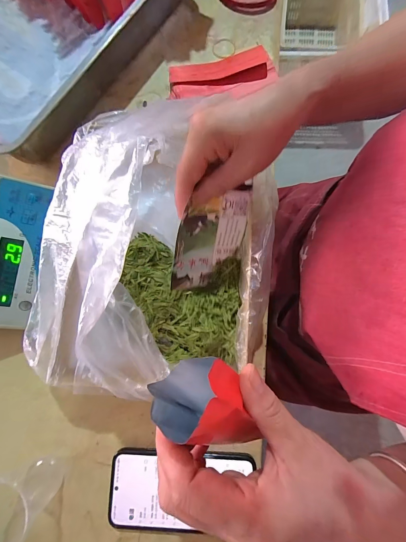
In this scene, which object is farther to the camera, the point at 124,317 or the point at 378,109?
the point at 378,109

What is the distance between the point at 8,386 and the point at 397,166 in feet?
1.596

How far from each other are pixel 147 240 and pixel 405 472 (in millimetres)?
342

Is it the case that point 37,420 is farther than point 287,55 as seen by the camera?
No

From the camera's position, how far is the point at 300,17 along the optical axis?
4.469 ft

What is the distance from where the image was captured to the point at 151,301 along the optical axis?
0.310m

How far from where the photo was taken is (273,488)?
0.150 metres

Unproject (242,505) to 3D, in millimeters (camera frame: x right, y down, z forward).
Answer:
(21, 126, 140)

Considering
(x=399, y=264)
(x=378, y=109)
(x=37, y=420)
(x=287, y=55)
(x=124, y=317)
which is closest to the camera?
(x=399, y=264)

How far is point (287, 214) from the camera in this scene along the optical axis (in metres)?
0.508

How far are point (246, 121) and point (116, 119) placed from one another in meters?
0.177

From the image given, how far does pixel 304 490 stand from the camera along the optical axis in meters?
0.154

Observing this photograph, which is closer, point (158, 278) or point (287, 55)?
point (158, 278)

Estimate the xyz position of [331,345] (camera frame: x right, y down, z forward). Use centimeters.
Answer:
(11.6, 6.7, 23.4)

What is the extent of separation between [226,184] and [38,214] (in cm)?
25.1

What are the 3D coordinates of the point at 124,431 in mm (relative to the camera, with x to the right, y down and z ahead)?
(-95, 193, 314)

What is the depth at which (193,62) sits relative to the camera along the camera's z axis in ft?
1.411

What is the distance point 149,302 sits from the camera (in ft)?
1.018

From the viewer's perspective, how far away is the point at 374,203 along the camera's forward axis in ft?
0.732

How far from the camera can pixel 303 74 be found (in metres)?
0.222

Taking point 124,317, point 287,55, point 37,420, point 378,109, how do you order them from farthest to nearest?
point 287,55 > point 37,420 > point 378,109 > point 124,317

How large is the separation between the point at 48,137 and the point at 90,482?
468 mm
